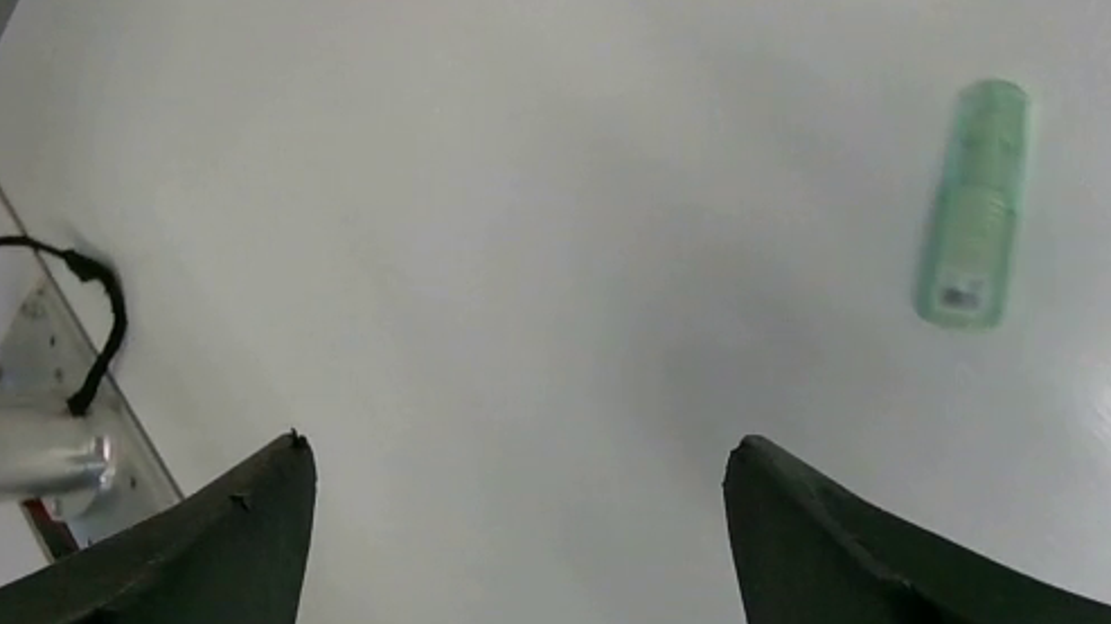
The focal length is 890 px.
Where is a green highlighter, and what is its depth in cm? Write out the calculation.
Position in the image: (979, 201)
Endpoints: (956, 328), (1002, 82)
Span in the image = sqrt((1002 - 956)^2 + (328 - 82)^2) = 250 px
True span ≈ 8.6 cm
Distance from the camera = focal length * true span / span in the image = 890 * 8.6 / 250 = 30.6 cm
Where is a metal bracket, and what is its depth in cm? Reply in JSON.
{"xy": [48, 352], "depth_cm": 57.2}
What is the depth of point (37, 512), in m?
0.592
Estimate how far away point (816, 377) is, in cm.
33.5
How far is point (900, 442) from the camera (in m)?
0.319
